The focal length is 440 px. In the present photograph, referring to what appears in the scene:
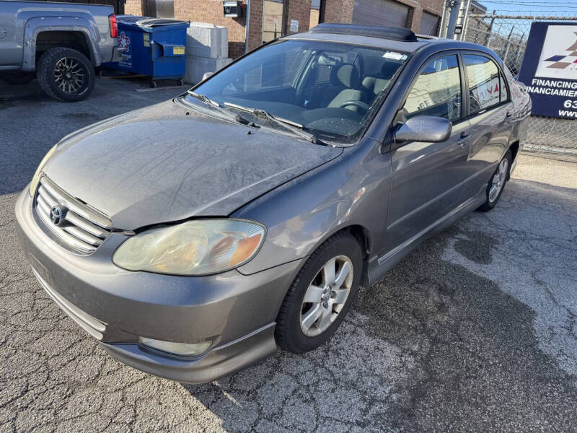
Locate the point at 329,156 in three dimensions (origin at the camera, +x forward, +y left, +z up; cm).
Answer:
(232, -21, 32)

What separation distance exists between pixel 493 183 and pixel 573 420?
278 cm

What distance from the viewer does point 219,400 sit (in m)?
2.12

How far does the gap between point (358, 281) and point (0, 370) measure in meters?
1.93

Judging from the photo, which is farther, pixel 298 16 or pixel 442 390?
pixel 298 16

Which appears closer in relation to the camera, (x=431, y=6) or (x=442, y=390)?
(x=442, y=390)

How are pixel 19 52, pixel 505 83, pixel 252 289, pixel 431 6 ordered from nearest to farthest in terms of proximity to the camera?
pixel 252 289 → pixel 505 83 → pixel 19 52 → pixel 431 6

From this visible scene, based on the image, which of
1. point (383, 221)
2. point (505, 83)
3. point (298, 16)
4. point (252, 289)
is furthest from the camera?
point (298, 16)

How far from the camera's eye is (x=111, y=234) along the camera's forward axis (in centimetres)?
191

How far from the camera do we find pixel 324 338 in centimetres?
246

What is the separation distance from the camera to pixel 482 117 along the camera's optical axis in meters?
3.62

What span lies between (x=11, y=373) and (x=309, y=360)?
4.93ft

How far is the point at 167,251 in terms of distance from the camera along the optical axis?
6.00 feet

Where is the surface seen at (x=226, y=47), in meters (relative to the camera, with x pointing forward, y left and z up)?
(10.27, 1.45, 3.94)

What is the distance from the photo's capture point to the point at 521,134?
15.4 ft

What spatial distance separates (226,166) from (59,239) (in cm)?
86

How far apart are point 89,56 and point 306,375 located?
24.0ft

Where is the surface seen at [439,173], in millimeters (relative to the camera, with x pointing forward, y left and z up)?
(3090, -1060, 301)

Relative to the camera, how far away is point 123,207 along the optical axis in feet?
6.45

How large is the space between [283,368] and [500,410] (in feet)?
3.63

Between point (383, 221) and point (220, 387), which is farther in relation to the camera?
point (383, 221)

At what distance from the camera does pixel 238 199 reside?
196 cm

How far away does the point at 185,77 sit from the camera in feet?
35.4
